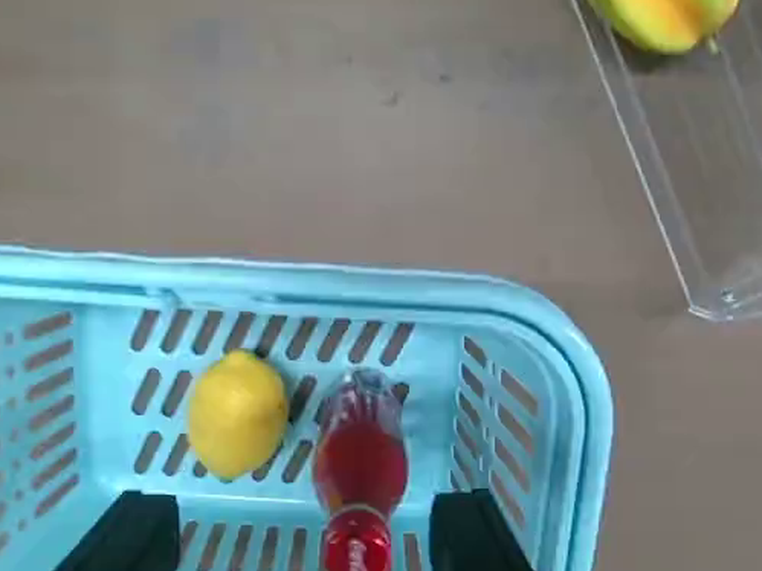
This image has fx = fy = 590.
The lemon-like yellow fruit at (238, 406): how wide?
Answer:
My estimate is 2.7 inches.
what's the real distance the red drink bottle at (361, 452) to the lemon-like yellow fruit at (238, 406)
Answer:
roughly 3.9 inches
